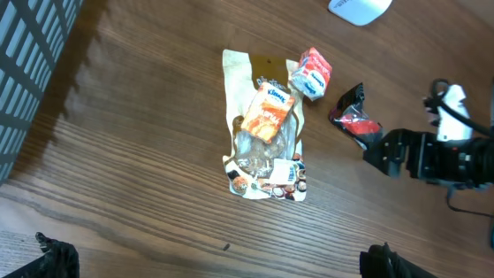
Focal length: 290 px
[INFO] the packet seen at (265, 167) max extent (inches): 8.7
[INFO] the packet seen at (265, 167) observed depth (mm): 434
